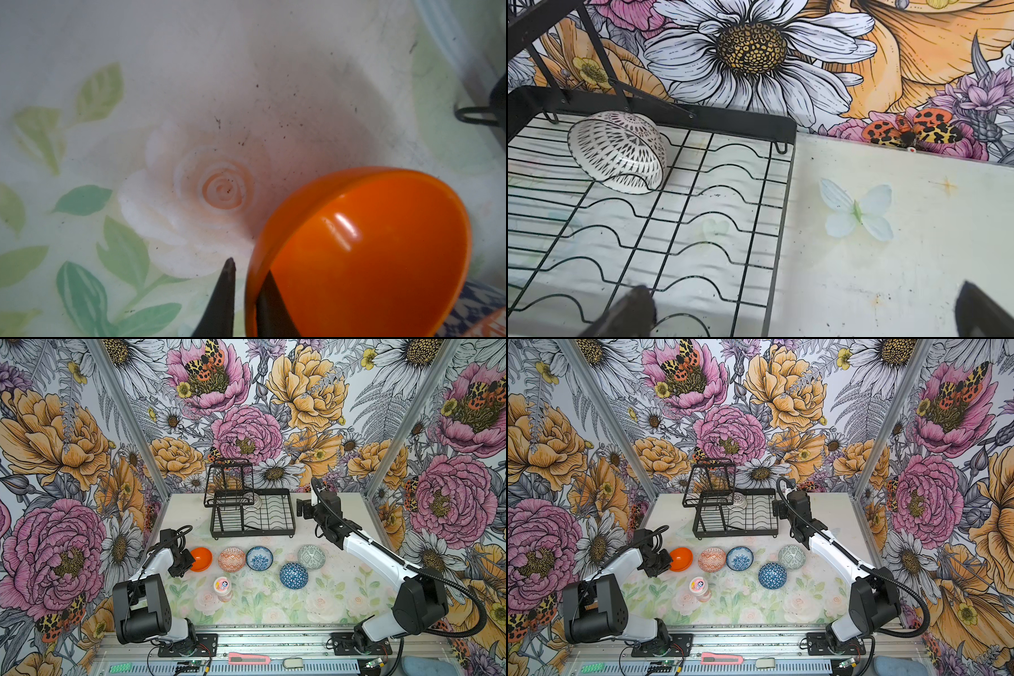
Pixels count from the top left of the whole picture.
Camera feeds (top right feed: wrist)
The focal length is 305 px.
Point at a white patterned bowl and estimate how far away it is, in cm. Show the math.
Pixel: (619, 150)
Edges: (569, 148), (668, 155)
Apparent size = √((668 − 569)² + (155 − 148)²) = 99 px
Real size ≈ 12.3 cm
Distance = focal length × real size / apparent size = 305 × 12.3 / 99 = 37.9 cm
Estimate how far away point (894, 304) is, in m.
0.340
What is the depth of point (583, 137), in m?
0.373
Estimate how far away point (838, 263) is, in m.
0.367
